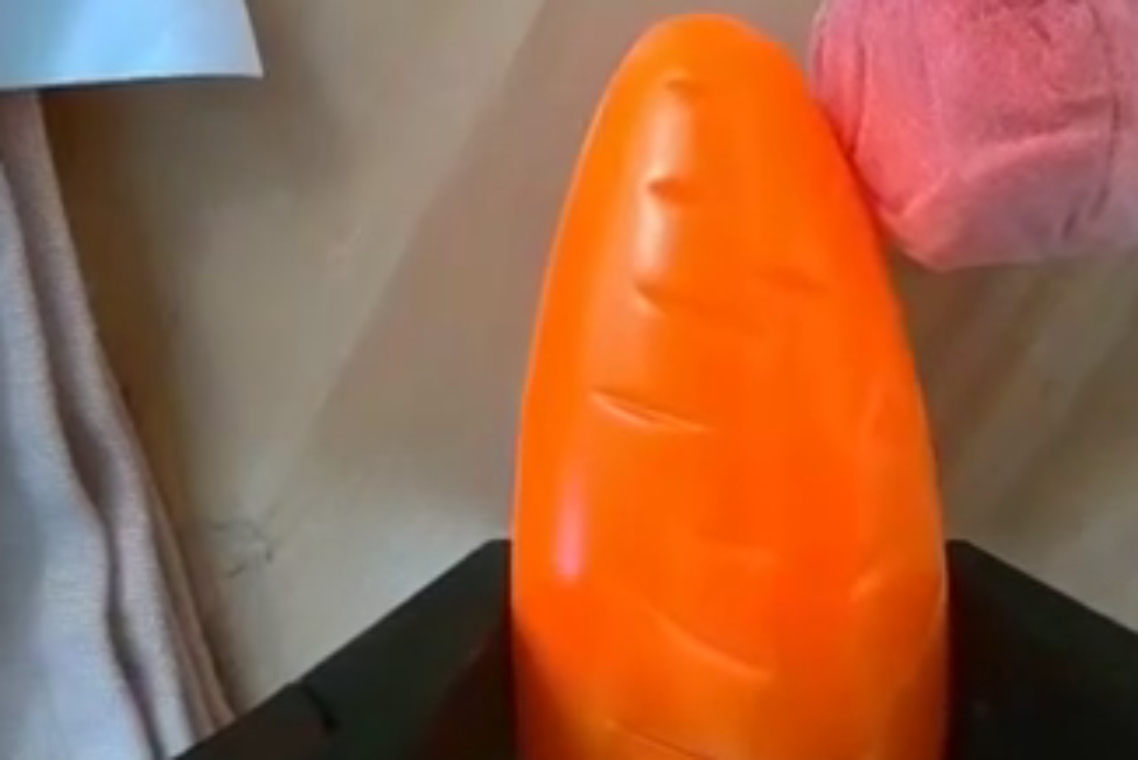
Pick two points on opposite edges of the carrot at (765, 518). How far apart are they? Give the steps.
Real span ≈ 3.4 cm
Opposite edges: (512, 518), (940, 518)
Span in the image = 940 - 512 = 428 px
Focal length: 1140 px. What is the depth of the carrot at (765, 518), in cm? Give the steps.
Depth = focal length * real span / span in the image = 1140 * 3.4 / 428 = 9.1 cm
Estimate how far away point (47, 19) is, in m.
0.093
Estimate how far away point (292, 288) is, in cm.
11.1
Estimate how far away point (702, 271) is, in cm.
8.4
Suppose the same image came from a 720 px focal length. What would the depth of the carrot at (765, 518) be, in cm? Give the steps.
Depth = focal length * real span / span in the image = 720 * 3.4 / 428 = 5.7 cm
